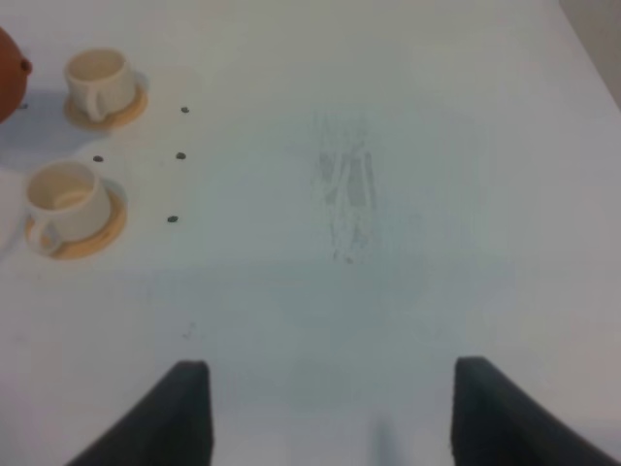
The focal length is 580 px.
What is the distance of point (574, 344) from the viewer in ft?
1.281

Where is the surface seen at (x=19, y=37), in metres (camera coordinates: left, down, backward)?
(0.304, -0.210, -0.622)

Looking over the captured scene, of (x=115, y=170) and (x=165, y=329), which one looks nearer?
(x=165, y=329)

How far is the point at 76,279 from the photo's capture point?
42.6cm

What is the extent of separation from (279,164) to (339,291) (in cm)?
13.9

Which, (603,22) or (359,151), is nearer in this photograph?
(359,151)

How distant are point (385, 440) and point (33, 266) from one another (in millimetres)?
279

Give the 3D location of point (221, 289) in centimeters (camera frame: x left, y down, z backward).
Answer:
(6.2, 3.8, -41.9)

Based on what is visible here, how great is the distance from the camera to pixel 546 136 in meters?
0.521

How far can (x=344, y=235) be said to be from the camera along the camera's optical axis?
45.0 centimetres

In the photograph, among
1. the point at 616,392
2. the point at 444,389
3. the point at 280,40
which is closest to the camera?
the point at 616,392

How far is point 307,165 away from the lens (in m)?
0.499

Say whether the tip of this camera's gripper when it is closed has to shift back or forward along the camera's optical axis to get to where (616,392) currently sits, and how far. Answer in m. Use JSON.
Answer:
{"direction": "back", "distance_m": 0.022}

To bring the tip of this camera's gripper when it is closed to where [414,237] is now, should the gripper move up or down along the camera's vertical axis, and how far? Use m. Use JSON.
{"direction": "up", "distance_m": 0.030}

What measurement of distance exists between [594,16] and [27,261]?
1.926 ft

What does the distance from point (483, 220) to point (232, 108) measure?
25.1 cm

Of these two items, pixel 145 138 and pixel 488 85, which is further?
pixel 488 85

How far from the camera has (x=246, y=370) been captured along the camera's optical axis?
0.379 metres

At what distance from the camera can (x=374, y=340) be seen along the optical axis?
39.2 centimetres

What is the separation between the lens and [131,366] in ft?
1.251

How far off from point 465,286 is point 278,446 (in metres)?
0.172

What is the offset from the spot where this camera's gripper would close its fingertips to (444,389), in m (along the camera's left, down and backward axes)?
(-0.081, 0.065, -0.250)

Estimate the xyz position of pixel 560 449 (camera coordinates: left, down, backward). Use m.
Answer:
(-0.041, 0.034, -0.095)

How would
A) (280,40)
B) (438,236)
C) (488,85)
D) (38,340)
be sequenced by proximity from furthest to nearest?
1. (280,40)
2. (488,85)
3. (438,236)
4. (38,340)

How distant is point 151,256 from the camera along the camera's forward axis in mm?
438

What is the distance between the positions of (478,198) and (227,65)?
28.5 cm

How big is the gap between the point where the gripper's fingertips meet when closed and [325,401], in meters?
0.256
